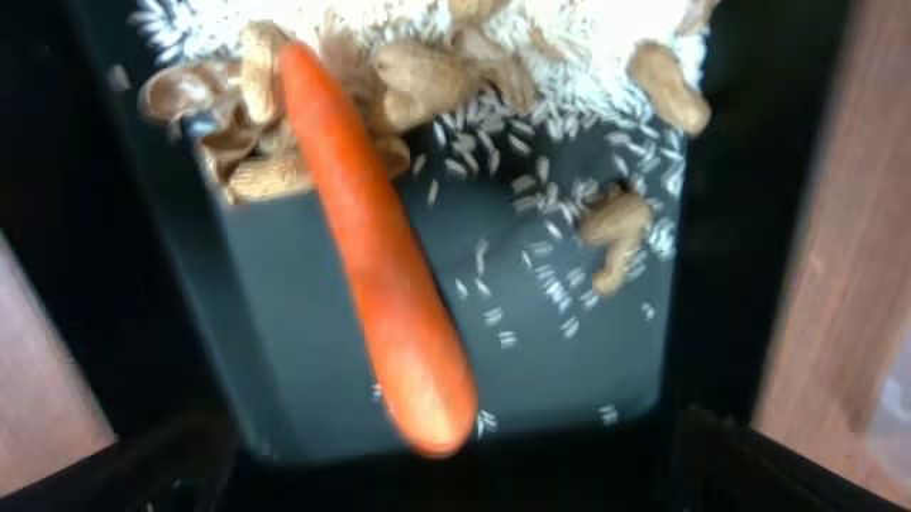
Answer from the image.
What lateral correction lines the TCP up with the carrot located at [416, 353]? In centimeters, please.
For the carrot located at [416, 353]: 1.0cm left.
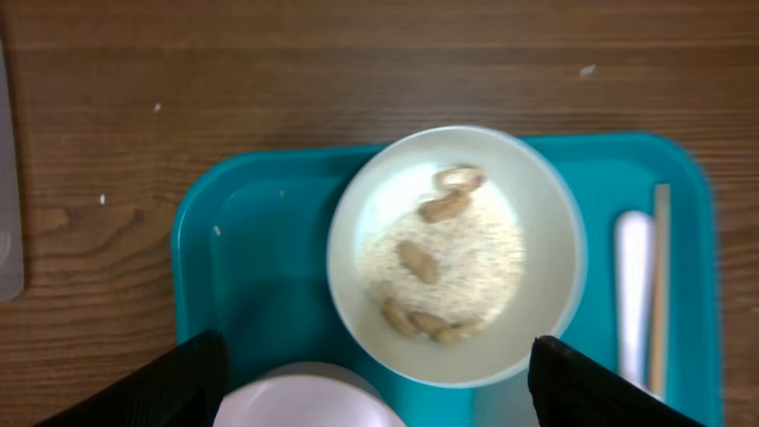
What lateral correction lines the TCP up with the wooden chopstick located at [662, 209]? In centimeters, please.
For the wooden chopstick located at [662, 209]: 16.8cm right.
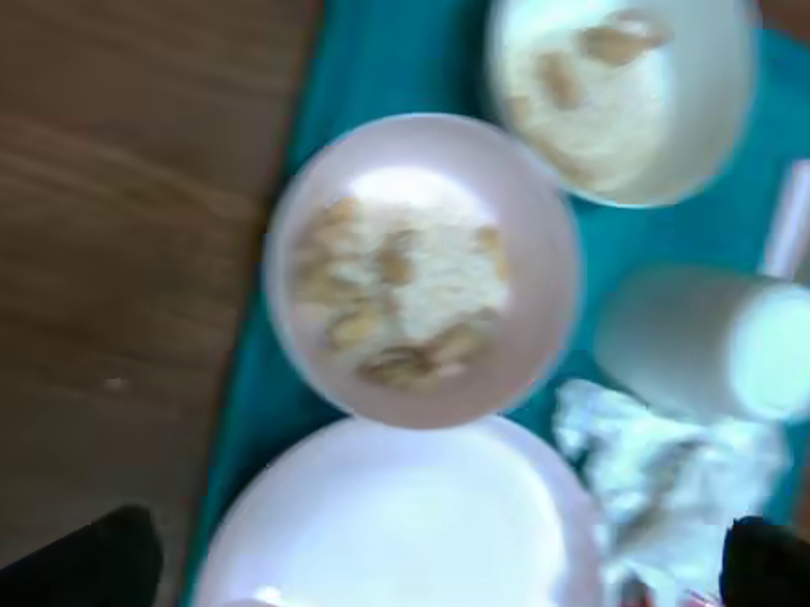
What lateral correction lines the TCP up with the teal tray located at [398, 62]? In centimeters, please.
For the teal tray located at [398, 62]: 1.9cm left.
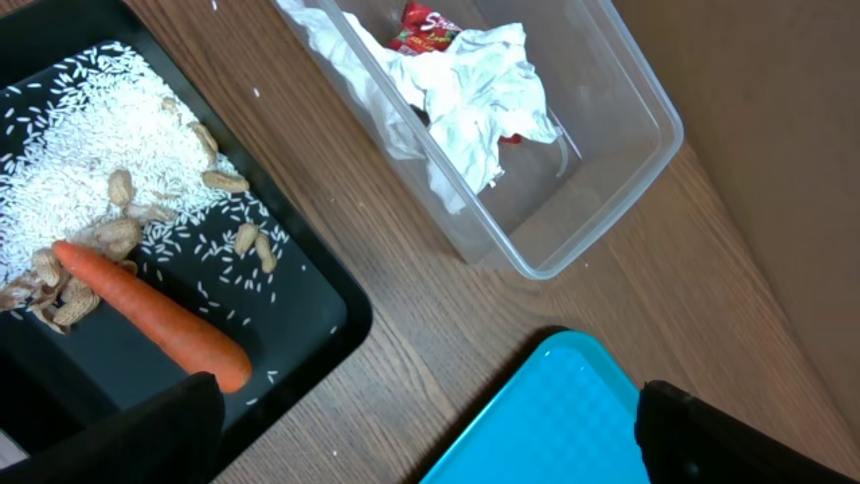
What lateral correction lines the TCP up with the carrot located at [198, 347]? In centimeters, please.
For the carrot located at [198, 347]: 14.2cm left.
